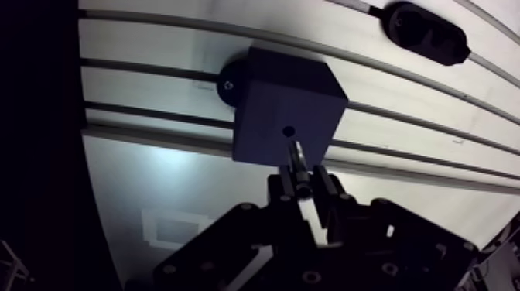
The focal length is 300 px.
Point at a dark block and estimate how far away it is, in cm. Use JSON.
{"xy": [295, 97], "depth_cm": 20.8}
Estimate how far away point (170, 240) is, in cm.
41.4
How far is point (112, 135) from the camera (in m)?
0.30
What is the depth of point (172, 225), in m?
0.39
